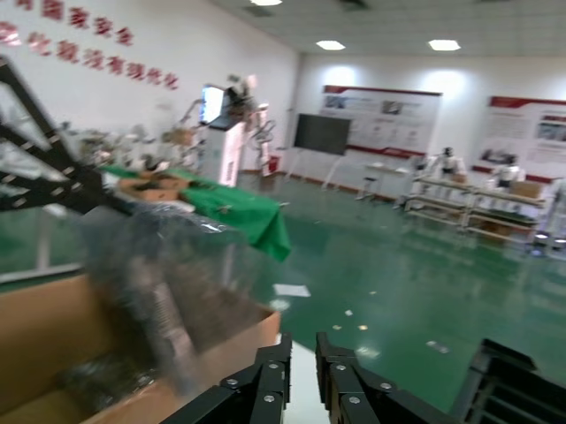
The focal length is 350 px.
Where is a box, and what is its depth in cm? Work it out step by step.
Position in the image: (126, 185)
Endpoints: (118, 182), (175, 199)
Size in the image = sqrt((175 - 118)**2 + (199 - 182)**2) = 59 px
Real size ~ 29.6 cm
Depth = focal length * real size / size in the image = 350 * 29.6 / 59 = 175.6 cm
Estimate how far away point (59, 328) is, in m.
0.457
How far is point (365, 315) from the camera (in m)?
2.504
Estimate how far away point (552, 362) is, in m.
2.383
